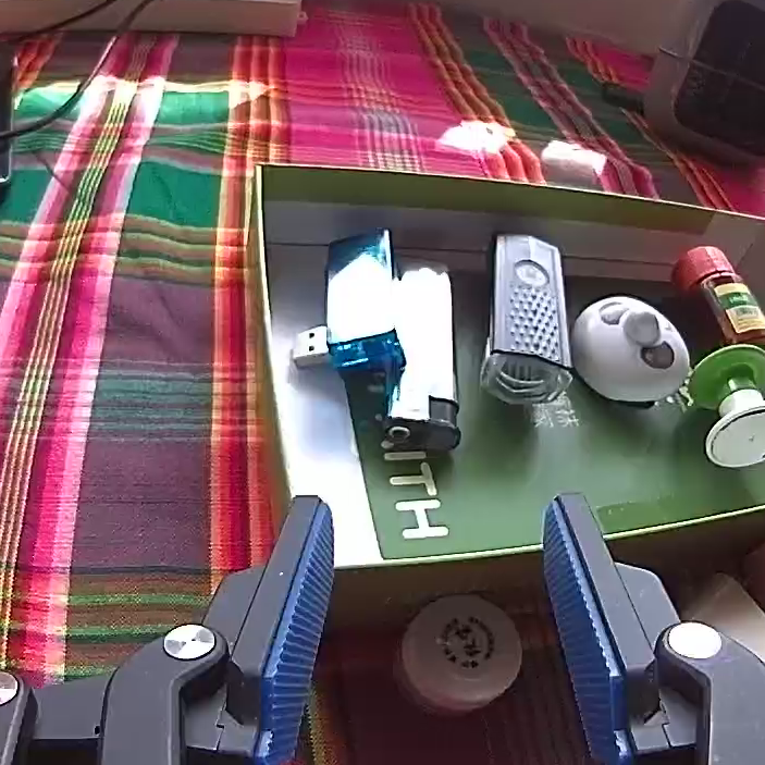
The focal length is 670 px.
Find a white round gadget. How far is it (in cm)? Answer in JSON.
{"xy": [627, 350], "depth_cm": 22.8}
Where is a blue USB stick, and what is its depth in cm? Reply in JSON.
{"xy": [366, 323], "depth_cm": 20.0}
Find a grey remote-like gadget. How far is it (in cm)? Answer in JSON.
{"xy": [526, 323], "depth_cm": 21.5}
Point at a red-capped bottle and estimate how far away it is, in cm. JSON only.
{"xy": [727, 296], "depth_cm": 24.7}
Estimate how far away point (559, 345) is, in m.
0.21
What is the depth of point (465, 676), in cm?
13.6
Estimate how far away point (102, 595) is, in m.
0.14
